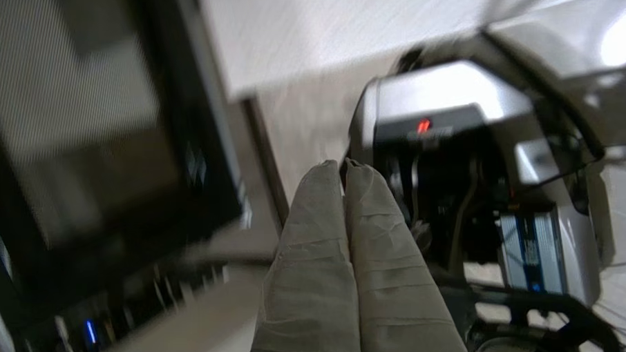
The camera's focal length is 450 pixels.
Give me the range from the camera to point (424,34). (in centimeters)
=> 35.3cm.
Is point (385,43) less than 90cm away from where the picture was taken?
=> Yes.
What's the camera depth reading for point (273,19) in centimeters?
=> 43.5cm.
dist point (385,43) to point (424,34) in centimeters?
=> 3.4cm.
